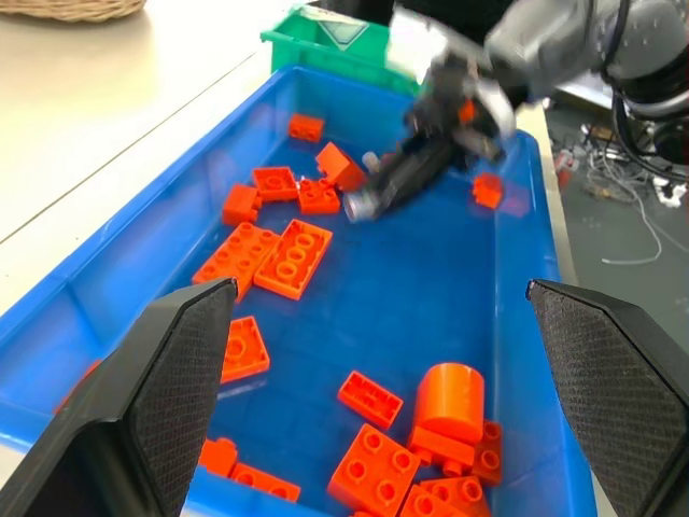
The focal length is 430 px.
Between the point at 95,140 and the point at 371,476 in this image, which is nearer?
the point at 371,476

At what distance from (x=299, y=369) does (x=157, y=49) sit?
42.9cm

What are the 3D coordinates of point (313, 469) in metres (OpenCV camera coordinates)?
(-0.014, 0.096, 0.196)

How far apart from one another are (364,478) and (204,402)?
12.7 cm

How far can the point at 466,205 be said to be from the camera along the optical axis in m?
0.36

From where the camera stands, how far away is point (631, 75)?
288mm

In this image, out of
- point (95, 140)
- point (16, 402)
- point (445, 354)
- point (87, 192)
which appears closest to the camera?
point (16, 402)

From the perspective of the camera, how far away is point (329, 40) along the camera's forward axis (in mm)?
476

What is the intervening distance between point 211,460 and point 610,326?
163 mm

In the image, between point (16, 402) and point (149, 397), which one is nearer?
point (149, 397)

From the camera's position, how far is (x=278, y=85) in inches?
13.81

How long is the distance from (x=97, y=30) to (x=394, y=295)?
1.520ft

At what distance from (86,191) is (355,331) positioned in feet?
0.71

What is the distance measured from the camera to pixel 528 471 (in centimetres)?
18.2

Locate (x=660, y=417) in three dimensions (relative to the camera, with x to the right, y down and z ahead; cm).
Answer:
(4.5, 2.2, 6.1)

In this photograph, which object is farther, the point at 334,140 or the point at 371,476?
the point at 334,140

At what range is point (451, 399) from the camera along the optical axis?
0.20m

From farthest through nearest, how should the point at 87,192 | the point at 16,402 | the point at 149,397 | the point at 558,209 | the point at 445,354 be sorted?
the point at 558,209, the point at 87,192, the point at 445,354, the point at 16,402, the point at 149,397

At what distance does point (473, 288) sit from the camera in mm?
297

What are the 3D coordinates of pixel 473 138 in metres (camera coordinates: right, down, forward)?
(0.084, -0.080, 0.277)

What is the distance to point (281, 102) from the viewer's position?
36.2 cm

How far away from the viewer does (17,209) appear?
279mm

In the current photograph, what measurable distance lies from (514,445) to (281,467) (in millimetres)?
109
